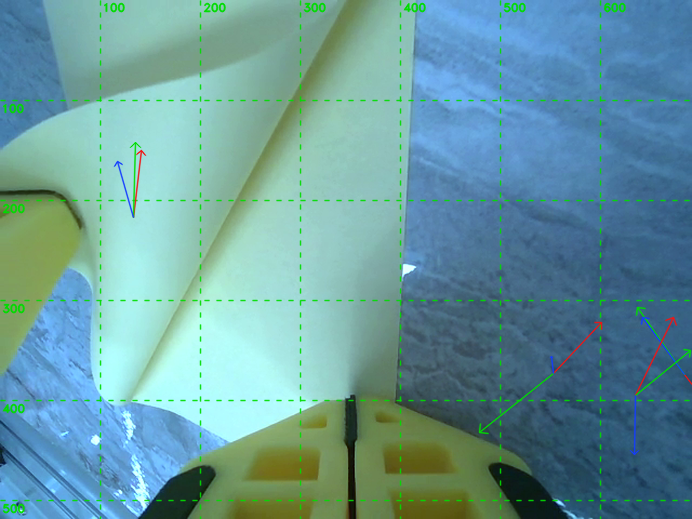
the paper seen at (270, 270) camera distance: 0.094 m
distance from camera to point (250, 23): 0.076 m
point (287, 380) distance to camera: 0.104 m
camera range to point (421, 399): 0.085 m
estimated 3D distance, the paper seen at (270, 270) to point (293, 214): 0.015 m
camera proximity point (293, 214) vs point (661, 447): Point (661, 447)
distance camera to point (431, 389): 0.082 m
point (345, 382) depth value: 0.094 m
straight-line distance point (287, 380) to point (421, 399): 0.035 m
